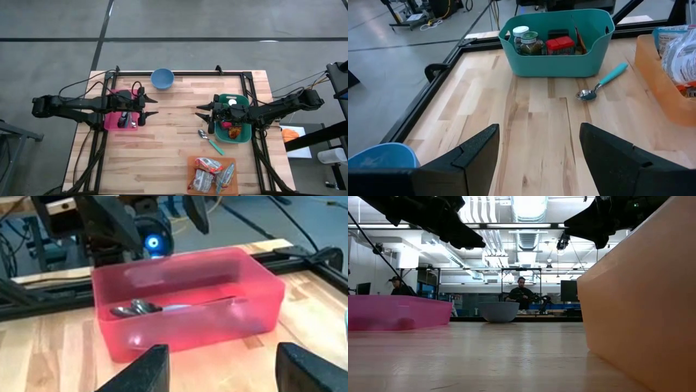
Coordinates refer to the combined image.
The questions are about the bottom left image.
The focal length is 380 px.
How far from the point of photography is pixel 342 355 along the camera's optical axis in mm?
467

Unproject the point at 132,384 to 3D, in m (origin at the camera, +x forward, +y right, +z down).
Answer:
(0.080, -0.008, 0.019)

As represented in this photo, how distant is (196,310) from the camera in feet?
1.572

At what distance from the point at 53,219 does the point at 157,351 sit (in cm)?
25.6

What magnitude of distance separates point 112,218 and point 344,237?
11.046 ft

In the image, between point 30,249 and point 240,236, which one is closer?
point 30,249

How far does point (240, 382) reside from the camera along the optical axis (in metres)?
0.438

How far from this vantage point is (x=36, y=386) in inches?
18.30

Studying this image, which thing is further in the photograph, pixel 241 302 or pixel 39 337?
pixel 39 337

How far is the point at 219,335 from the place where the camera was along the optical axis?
50.7cm

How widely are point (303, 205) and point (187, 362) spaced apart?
4198 millimetres

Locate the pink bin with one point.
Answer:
[186, 303]

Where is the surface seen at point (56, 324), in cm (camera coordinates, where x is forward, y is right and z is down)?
(60.0, -18.3, 4.7)

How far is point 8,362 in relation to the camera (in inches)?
20.33

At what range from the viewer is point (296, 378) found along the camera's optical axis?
0.098m

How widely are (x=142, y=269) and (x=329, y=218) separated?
3619 millimetres

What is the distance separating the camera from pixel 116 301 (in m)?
0.641

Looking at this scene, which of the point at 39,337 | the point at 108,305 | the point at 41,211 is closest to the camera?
the point at 41,211
